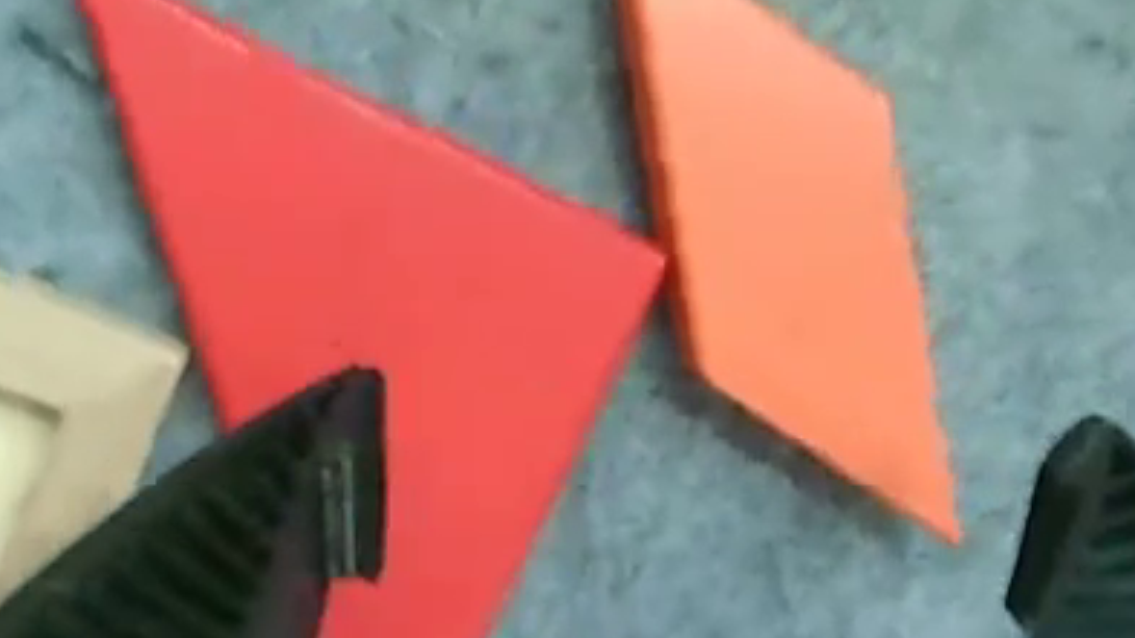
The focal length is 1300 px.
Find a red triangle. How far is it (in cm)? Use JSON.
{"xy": [333, 235], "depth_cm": 13.7}
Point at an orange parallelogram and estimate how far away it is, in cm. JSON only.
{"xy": [763, 134], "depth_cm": 13.7}
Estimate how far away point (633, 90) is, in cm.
14.4
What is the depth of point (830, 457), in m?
0.137
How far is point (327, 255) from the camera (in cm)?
13.7
